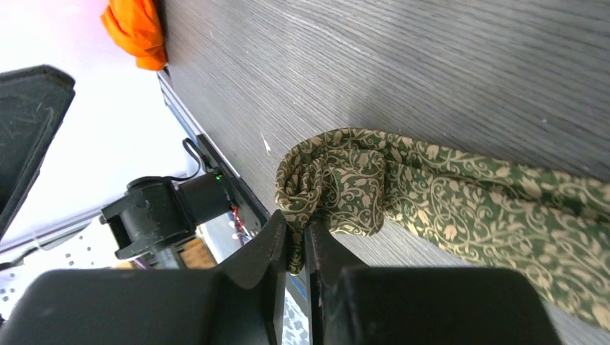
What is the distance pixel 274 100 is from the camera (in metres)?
0.241

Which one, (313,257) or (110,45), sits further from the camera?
(110,45)

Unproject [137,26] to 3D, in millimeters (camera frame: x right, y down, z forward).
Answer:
(-204, -186, 383)

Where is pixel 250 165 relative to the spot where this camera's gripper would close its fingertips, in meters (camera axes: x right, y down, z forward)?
(-0.053, -0.030, 0.199)

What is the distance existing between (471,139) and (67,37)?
0.598 m

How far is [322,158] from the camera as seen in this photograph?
144 mm

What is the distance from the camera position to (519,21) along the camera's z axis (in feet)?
0.298

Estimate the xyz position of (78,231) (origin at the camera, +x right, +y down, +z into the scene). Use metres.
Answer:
(-0.484, 0.119, 0.668)

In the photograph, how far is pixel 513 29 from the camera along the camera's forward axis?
9.3cm

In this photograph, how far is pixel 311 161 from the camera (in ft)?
0.476

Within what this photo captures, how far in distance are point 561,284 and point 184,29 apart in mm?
396

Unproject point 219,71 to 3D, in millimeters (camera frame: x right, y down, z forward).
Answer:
(-83, -107, 315)

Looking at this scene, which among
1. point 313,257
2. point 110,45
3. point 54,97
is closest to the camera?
point 313,257

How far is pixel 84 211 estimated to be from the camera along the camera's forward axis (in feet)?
2.266

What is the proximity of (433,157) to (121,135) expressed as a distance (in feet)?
2.157

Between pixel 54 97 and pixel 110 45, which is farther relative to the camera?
pixel 110 45

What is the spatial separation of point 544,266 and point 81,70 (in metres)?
0.648

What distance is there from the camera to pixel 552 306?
11.6cm

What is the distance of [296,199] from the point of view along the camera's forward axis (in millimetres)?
128

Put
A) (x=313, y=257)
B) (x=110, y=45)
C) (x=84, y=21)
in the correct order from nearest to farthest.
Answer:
(x=313, y=257) < (x=84, y=21) < (x=110, y=45)

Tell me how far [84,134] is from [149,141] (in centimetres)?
12.2

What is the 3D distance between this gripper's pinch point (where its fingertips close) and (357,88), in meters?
0.071

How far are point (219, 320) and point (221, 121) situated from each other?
0.354 metres

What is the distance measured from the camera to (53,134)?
141mm

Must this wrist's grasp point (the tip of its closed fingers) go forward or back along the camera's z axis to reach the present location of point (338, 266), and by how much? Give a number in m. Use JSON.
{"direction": "back", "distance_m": 0.071}

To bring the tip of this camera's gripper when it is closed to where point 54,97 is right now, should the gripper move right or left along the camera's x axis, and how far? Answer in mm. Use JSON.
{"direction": "left", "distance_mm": 105}

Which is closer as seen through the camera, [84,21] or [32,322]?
[32,322]
